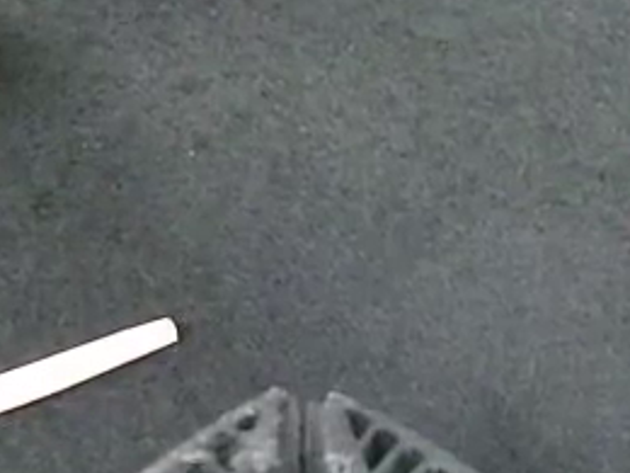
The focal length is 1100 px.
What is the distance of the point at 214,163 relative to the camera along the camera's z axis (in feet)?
0.671

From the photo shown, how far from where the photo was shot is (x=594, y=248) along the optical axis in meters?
0.203

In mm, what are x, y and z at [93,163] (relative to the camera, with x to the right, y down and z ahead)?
(-40, -13, 202)

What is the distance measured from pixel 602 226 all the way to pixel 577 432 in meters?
0.042

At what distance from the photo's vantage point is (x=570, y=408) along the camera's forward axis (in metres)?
0.188

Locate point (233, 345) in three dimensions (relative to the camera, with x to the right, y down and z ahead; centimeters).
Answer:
(-1.4, 1.9, 18.8)

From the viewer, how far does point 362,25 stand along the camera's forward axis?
22.3 centimetres

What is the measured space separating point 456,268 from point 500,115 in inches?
1.40

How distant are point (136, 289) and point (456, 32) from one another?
8.5 cm

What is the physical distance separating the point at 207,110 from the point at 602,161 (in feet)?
0.252

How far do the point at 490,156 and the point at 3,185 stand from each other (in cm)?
9.0

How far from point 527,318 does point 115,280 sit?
73 mm

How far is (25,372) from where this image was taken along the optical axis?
18.3cm

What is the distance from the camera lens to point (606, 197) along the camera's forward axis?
20.9cm

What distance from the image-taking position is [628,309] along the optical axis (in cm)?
19.8

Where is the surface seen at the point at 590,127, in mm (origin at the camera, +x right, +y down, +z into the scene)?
(55, -22, 216)

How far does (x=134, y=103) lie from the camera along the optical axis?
21.0 cm

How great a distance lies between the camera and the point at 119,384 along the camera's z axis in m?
0.183
